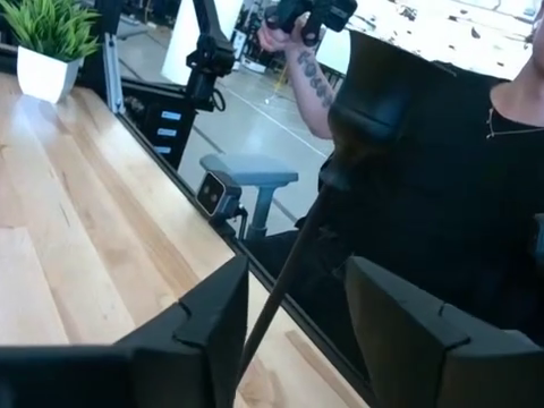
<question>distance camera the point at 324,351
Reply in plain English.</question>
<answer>The picture puts the point at 324,351 at a depth of 0.288 metres.</answer>
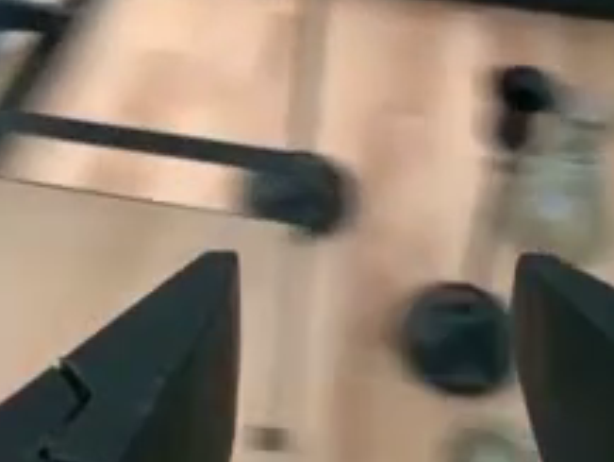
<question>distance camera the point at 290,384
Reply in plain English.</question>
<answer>The picture puts the point at 290,384 at a depth of 0.471 metres.</answer>
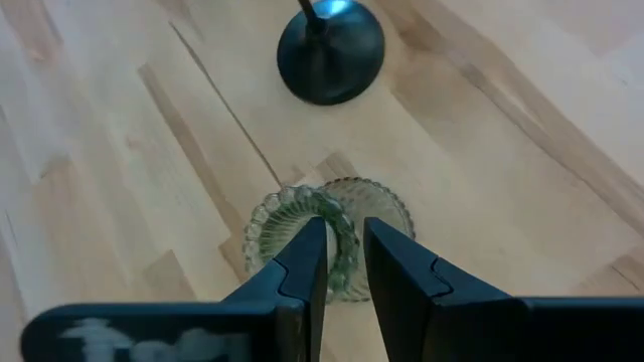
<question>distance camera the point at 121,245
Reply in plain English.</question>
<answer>The picture puts the point at 121,245 at a depth of 0.232 metres.</answer>
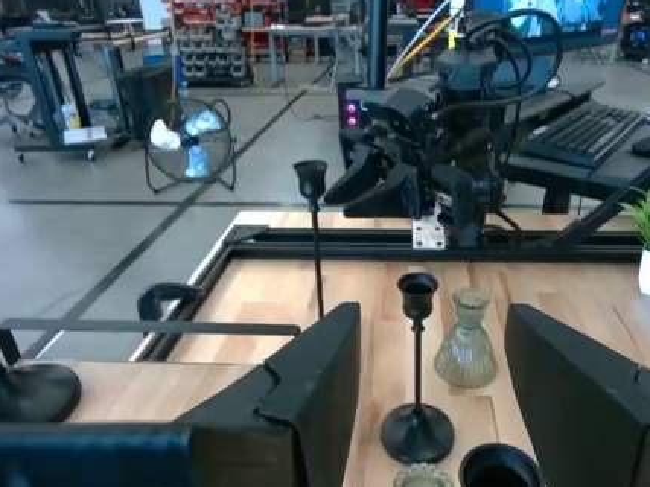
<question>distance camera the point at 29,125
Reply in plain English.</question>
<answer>The picture puts the point at 29,125 at a depth of 4.610 metres.</answer>
